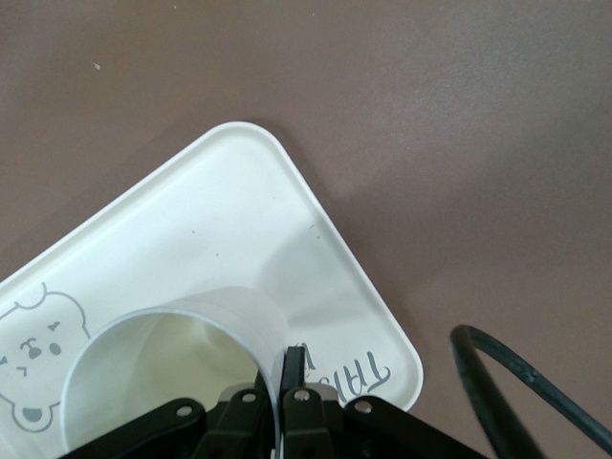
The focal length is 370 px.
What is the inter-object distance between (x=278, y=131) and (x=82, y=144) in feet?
0.442

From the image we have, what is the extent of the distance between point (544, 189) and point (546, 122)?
41 mm

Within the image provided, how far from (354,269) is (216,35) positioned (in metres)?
0.174

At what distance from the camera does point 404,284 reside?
24.4 cm

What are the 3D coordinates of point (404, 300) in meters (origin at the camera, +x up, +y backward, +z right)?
(-0.046, -0.245, 0.063)

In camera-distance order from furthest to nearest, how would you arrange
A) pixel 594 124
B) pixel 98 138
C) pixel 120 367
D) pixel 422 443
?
1. pixel 98 138
2. pixel 594 124
3. pixel 120 367
4. pixel 422 443

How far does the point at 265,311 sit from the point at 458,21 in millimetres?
212

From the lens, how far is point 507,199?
23.2 cm

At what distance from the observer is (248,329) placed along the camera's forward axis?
0.137 metres

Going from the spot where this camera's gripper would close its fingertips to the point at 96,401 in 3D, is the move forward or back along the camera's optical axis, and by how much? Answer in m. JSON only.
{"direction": "back", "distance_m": 0.029}

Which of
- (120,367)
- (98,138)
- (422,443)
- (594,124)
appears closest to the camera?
(422,443)

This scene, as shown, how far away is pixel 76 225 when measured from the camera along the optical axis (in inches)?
10.09

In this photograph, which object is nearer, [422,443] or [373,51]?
[422,443]

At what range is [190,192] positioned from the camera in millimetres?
244

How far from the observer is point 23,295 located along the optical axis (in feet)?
0.861

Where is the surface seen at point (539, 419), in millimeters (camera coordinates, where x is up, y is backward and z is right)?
(-127, -247, 156)

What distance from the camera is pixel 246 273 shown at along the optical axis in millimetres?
249

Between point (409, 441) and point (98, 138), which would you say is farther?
point (98, 138)

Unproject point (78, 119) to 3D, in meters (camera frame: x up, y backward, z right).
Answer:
(0.076, -0.248, -0.155)

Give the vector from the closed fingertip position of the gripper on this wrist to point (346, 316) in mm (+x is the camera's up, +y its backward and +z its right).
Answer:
(2, -83, 36)

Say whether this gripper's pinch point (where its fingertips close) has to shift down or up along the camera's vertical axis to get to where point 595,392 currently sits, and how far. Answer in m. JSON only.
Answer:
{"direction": "down", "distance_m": 0.047}

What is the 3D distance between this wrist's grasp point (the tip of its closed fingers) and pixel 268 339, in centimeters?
2.0

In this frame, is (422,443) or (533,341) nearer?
(422,443)

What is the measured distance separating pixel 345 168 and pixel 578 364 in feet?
0.656

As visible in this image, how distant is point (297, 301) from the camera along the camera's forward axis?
0.814ft

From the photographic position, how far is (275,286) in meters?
0.248

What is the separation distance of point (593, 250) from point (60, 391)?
14.95 inches
